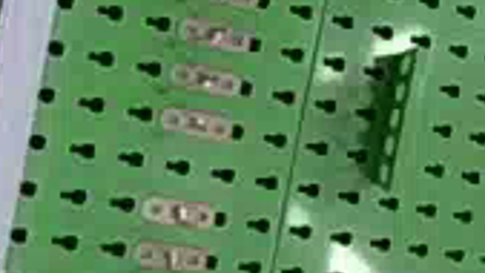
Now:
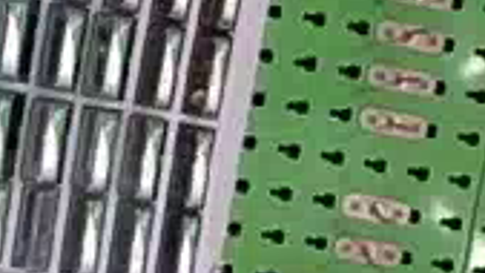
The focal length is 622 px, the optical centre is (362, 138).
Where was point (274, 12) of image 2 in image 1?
[63, 2]
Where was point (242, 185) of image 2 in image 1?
[29, 188]
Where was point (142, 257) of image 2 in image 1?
out of view
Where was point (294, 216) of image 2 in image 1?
[88, 221]
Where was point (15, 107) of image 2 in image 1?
out of view
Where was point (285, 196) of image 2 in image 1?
[78, 200]
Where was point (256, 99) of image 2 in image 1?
[44, 95]
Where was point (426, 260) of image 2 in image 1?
[232, 263]
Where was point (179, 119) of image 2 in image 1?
out of view
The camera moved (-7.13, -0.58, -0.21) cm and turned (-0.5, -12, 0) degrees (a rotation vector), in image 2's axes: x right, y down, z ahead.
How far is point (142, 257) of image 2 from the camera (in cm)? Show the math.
In image 1: out of view, so can't triangulate
Estimated depth: about 54.4 cm
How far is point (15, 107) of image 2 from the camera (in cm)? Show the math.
In image 1: out of view, so can't triangulate
Estimated depth: about 53.9 cm
